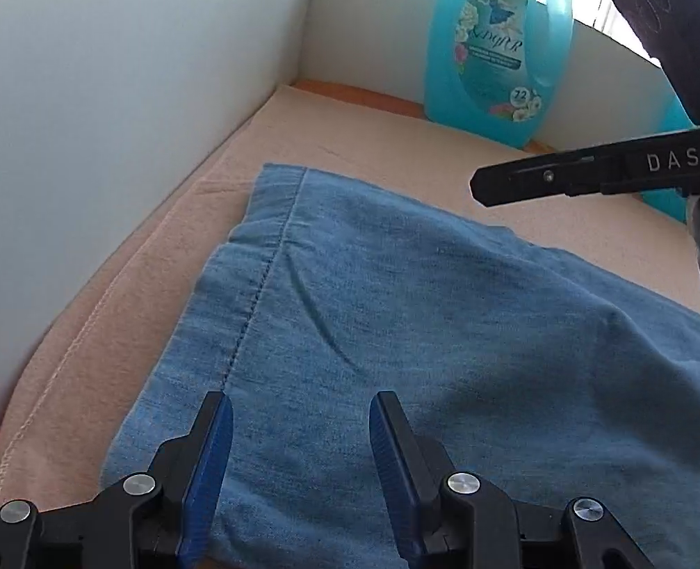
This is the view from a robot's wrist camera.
> Given the spot at pixel (502,369) and the spot at pixel (10,39), return the one closer to the camera.
The spot at pixel (10,39)
> How far do you reckon the spot at pixel (590,328) is from the spot at pixel (217,110) in inches? A rough figure will do.
Roughly 11 in
> What's the distance from my viewpoint to the spot at pixel (39,318) in inches? A rough figure will do.
Roughly 6 in
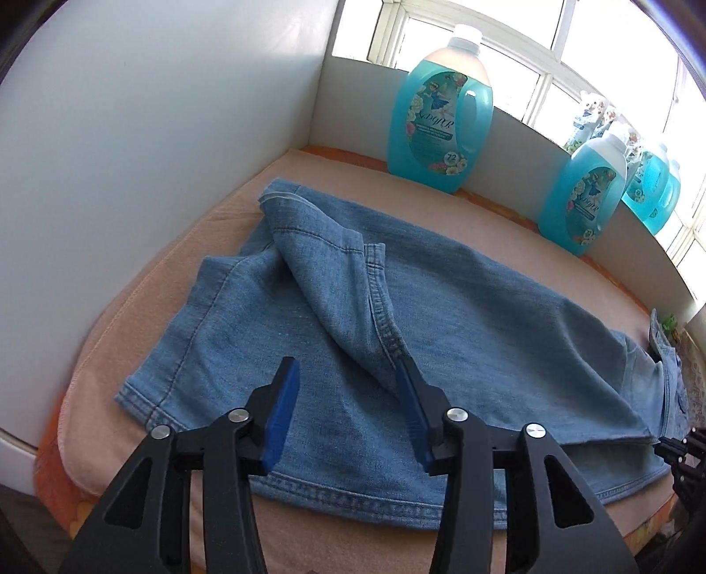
> Given the spot at pixel (142,288) and the spot at pixel (196,364), return the one closer to the camera.
The spot at pixel (196,364)
> How far do you reckon the spot at pixel (308,474) is from the spot at pixel (155,301) in inches? A rough figure will do.
Roughly 6 in
> What's the distance from my viewpoint to the spot at pixel (250,198) in inches? A rough figure will do.
Roughly 11 in
